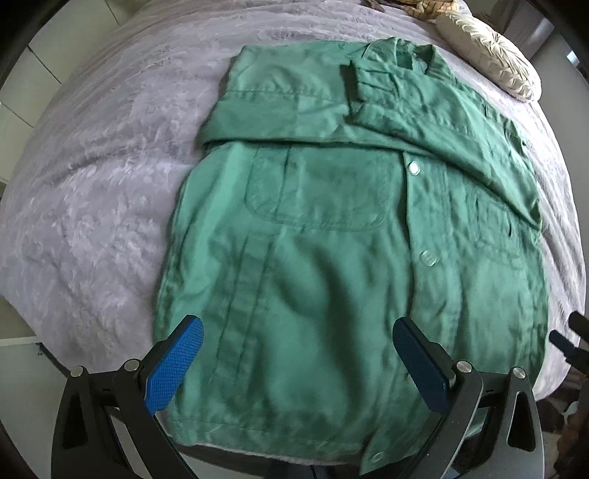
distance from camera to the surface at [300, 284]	19.4 centimeters
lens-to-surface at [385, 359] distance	17.4 centimeters
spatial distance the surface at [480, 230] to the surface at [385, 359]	19.7 centimeters
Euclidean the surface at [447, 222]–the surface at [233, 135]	25.7 centimeters
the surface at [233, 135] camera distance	22.2 centimeters
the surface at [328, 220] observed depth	21.0 centimeters
